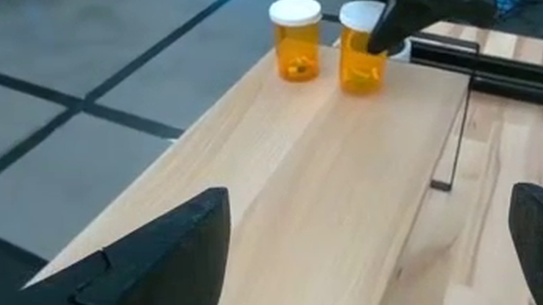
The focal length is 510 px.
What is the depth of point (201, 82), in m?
2.246
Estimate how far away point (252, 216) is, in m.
0.338
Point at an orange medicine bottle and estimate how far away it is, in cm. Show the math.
Pixel: (294, 11)
Edge pixels: (276, 39), (320, 39)
Span in the image = 320 - 276 = 44 px
Actual span ≈ 3.9 cm
Depth = focal length × actual span / span in the image = 510 × 3.9 / 44 = 45.2 cm
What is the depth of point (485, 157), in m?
0.605
